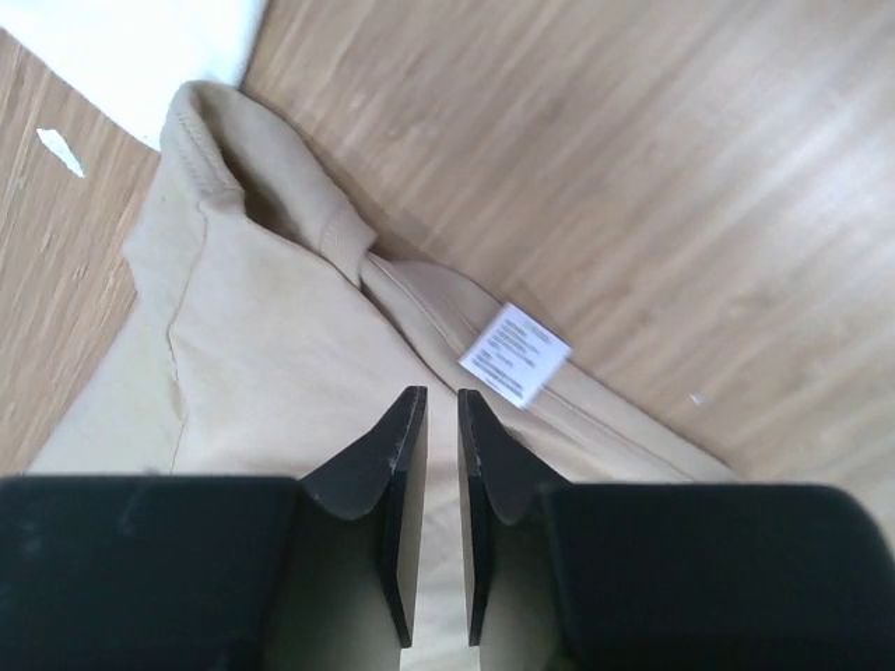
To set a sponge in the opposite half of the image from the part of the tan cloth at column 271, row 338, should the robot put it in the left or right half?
right
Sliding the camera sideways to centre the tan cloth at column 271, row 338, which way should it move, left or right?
left
